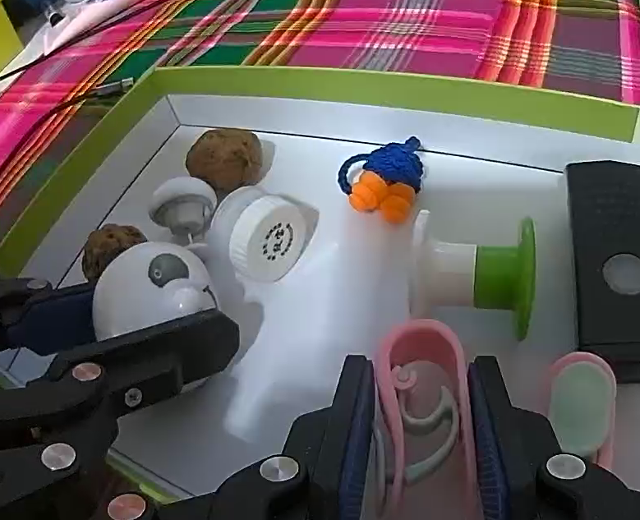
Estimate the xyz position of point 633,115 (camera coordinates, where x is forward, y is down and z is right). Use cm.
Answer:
(12.8, -4.5, 9.4)

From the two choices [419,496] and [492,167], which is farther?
[492,167]

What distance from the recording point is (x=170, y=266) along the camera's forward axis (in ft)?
0.473

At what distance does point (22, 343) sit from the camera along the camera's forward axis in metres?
0.128

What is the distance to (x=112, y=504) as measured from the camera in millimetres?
73

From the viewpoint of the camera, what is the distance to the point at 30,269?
177 mm

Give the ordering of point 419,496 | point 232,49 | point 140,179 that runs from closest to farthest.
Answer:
point 419,496 → point 140,179 → point 232,49

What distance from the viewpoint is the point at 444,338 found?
11.4 centimetres

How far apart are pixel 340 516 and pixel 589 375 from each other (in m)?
0.063

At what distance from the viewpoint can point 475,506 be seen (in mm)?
108

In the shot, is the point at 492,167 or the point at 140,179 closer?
the point at 492,167

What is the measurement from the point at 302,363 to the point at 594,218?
3.64 inches

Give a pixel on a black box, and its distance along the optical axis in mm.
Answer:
(620, 261), 112 mm

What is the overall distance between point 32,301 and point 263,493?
9.6 cm

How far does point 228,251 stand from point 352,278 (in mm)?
39

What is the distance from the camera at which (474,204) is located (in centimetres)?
16.2

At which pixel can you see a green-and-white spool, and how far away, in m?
(476, 269), 0.119 m

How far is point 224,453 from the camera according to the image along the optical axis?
0.135m

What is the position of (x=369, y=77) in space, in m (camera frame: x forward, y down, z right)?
(0.166, -0.063, 0.016)
